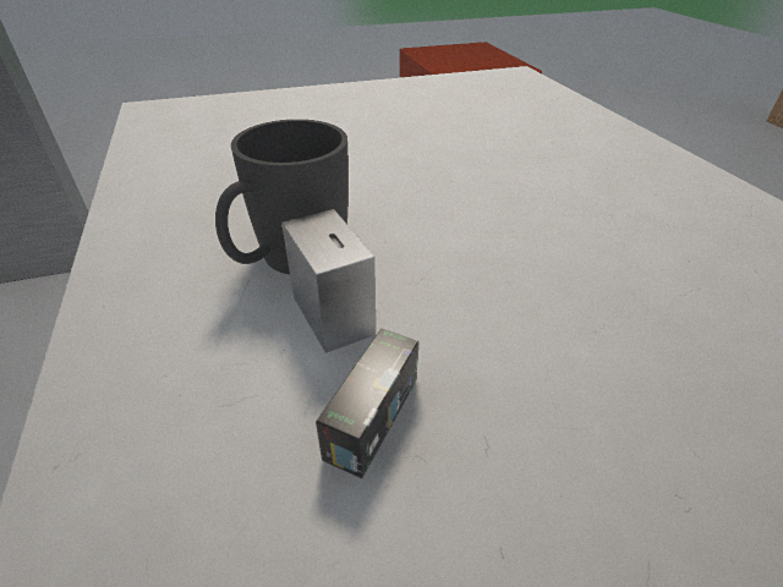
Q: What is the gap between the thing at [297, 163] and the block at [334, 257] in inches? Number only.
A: 0.6
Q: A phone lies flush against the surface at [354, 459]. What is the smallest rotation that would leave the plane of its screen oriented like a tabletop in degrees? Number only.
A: 90
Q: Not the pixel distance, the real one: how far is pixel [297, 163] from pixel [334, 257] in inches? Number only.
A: 3.5
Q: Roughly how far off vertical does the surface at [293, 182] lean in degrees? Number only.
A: 1
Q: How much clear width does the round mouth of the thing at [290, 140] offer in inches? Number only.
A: 3.5
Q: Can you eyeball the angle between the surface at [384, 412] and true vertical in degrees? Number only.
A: 1
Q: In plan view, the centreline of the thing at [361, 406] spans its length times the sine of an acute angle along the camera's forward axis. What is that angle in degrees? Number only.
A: 65
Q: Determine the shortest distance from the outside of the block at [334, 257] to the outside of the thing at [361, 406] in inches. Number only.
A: 1.3
